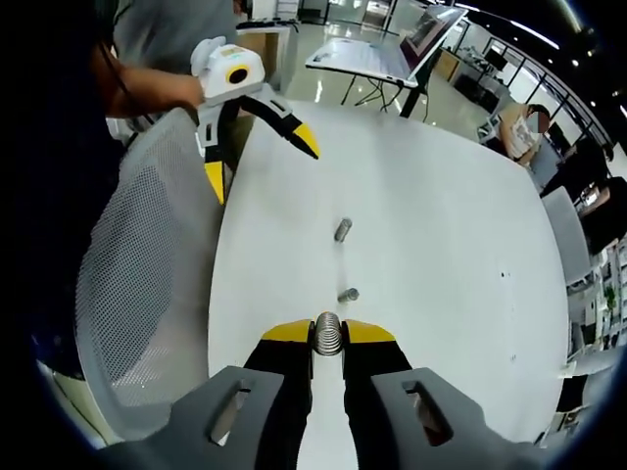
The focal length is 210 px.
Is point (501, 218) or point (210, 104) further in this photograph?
point (501, 218)

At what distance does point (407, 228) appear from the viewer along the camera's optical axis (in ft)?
1.159

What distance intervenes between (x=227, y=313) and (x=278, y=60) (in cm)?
228.8

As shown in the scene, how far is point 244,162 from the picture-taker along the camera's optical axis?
14.59 inches

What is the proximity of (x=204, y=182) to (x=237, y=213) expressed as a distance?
0.252ft

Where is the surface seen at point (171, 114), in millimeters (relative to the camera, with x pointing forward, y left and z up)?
(194, 206, 162)

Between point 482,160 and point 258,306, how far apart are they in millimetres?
787

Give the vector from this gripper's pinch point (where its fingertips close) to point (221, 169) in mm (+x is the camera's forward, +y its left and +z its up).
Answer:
(77, 114, 130)

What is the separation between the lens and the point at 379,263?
0.317 meters

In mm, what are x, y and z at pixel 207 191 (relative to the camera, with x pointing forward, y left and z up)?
(292, 184, 64)

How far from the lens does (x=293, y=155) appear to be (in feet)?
1.289

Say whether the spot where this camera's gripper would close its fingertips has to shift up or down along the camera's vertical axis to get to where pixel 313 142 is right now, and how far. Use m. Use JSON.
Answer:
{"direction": "up", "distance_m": 0.175}

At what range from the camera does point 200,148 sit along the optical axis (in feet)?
0.638

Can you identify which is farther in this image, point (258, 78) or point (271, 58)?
point (271, 58)

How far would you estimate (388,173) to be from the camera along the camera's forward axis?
1.334ft

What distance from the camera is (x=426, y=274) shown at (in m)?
0.319

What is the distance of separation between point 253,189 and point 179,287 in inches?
8.08

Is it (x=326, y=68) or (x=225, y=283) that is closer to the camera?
(x=225, y=283)

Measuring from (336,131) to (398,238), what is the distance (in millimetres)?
284

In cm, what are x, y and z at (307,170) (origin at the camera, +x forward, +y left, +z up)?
(37.9, 2.8, 11.5)

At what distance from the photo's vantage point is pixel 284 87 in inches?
71.53

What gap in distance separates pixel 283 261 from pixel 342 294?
96mm

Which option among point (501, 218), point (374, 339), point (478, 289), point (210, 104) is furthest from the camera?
point (501, 218)

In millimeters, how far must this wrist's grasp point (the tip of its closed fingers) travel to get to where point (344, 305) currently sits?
164

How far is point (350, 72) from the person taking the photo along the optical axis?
360 millimetres

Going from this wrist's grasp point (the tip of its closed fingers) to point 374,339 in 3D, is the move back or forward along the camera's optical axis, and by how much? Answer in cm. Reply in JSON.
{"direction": "back", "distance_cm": 4.2}

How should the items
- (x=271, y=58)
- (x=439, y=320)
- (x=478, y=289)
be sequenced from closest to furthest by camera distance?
(x=439, y=320)
(x=478, y=289)
(x=271, y=58)
